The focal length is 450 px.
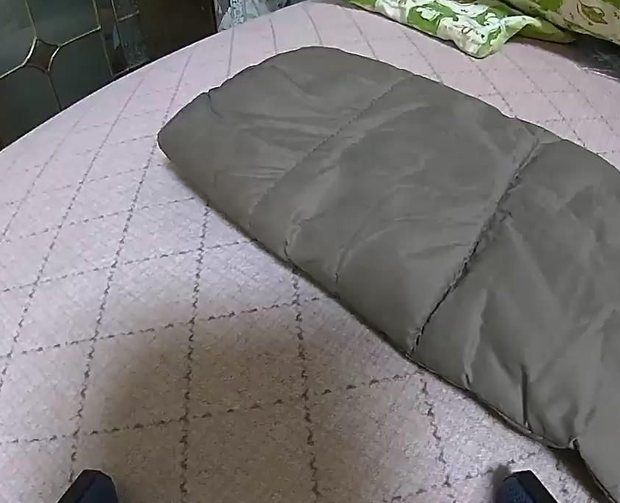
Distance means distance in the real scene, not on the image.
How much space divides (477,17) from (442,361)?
1.034 feet

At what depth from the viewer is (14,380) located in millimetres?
134

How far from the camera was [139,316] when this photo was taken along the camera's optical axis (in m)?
0.152

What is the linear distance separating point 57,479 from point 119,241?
107mm

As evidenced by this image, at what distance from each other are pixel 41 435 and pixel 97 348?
0.037 meters

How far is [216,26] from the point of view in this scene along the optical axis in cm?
64.9

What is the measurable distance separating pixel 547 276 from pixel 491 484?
0.068 metres

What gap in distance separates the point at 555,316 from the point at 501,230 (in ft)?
0.123

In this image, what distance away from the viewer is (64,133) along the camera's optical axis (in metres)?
0.289

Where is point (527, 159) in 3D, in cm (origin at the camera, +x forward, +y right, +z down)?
(17.4, 9.1, -4.3)

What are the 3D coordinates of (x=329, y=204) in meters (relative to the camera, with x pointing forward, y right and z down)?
(0.164, 0.007, -0.017)

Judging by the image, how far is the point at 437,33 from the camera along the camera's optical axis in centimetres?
32.4

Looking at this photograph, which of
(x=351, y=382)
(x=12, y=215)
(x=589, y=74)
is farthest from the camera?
(x=589, y=74)

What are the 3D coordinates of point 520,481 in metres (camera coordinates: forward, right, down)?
(0.091, 0.052, 0.054)

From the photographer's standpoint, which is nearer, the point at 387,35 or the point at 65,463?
the point at 65,463

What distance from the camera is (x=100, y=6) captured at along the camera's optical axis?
59.6 centimetres

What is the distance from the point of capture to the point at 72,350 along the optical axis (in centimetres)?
14.2

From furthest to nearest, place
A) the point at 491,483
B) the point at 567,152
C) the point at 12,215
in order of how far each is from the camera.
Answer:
the point at 12,215
the point at 567,152
the point at 491,483

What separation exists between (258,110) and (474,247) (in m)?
0.116

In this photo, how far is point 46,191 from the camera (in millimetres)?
230

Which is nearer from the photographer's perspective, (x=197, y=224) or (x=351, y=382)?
(x=351, y=382)

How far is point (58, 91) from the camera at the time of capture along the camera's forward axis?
0.591 meters

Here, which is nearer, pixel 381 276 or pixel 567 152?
pixel 381 276
